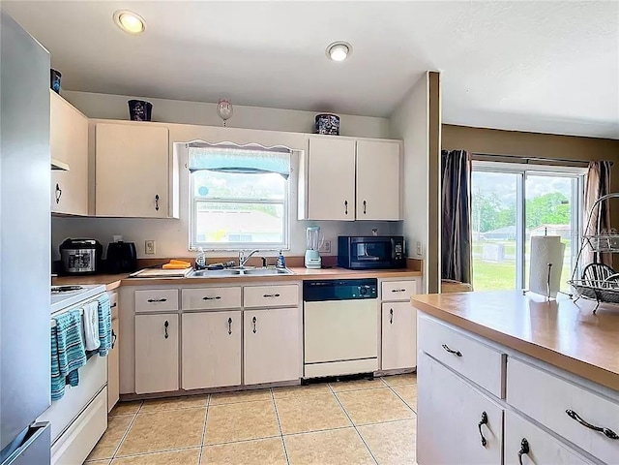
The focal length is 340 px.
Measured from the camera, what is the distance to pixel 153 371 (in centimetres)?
239

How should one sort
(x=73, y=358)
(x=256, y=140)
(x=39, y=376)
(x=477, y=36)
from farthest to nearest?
(x=256, y=140)
(x=477, y=36)
(x=73, y=358)
(x=39, y=376)

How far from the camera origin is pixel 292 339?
2.61 m

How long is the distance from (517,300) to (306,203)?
185cm

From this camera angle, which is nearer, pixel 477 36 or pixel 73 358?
pixel 73 358

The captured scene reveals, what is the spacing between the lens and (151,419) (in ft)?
7.20

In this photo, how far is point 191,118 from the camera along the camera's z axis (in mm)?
3035

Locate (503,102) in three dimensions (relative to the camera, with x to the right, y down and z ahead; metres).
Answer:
(1.83, -1.22, 3.23)

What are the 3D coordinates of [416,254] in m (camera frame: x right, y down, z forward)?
(0.91, 0.19, 2.93)

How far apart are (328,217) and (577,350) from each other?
2241mm

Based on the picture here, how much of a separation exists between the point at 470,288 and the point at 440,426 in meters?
2.04

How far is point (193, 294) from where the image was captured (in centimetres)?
244

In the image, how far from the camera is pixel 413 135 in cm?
297

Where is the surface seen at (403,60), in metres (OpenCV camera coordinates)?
(0.72, -1.32, 2.63)

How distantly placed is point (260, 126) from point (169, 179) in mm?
979

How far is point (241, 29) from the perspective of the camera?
2270 mm

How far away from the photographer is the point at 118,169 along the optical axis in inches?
103

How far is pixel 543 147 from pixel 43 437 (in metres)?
4.74

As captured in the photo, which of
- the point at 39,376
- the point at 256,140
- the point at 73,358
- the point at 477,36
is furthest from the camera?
the point at 256,140

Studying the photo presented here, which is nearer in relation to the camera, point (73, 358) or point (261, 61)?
point (73, 358)

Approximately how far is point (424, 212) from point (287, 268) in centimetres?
125

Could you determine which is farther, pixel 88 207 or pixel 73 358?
pixel 88 207

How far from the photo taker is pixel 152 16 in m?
2.15
